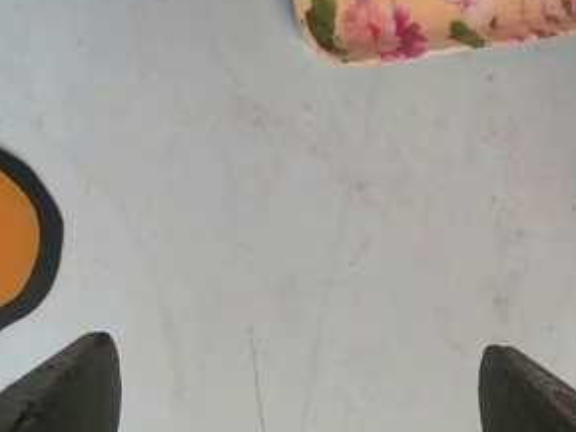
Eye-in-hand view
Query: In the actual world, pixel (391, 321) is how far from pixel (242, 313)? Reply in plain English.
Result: That's roughly 8.3 cm.
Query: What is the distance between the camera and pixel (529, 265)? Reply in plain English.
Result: Maybe 46.5 cm.
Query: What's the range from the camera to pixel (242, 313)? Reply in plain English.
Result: It's 38.4 cm away.
